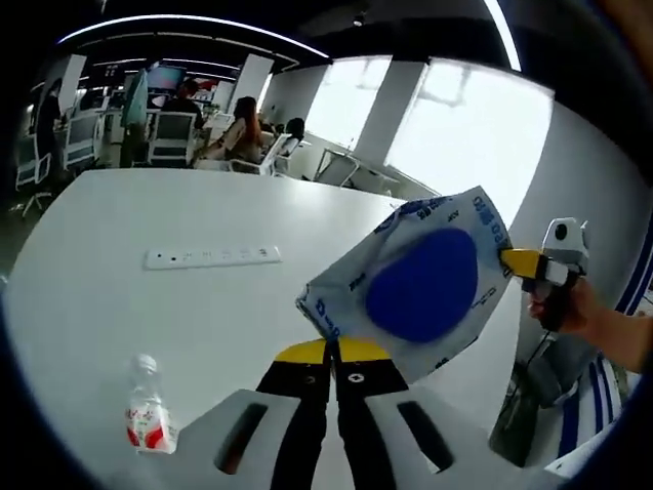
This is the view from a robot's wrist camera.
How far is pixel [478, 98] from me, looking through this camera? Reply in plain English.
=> I'd say 156.8 cm.
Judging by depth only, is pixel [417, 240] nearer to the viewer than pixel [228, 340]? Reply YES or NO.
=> YES
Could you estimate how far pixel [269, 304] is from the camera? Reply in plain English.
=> 34.8 cm from the camera.
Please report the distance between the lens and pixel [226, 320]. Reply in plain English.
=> Depth: 28.9 cm.
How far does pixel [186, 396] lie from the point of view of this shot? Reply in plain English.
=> Estimated at 16.6 cm.
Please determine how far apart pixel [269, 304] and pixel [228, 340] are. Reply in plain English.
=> I'd say 10.3 cm.
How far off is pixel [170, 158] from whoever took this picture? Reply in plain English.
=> I'd say 168.8 cm.
